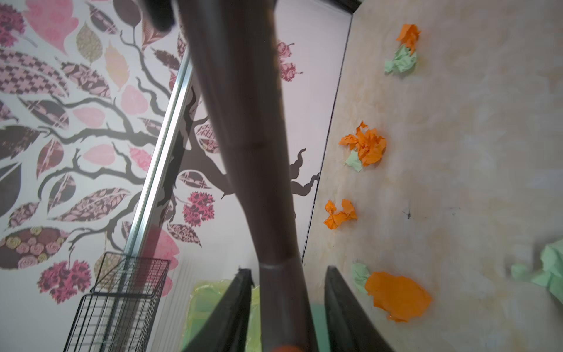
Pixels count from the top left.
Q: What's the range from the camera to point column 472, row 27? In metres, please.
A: 0.274 metres
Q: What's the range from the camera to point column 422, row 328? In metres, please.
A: 0.243 metres
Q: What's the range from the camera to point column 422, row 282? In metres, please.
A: 0.255 metres
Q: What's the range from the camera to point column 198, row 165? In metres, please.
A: 0.523 metres
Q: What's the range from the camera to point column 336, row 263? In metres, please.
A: 0.418 metres
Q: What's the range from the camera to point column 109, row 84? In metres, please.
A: 0.460 metres
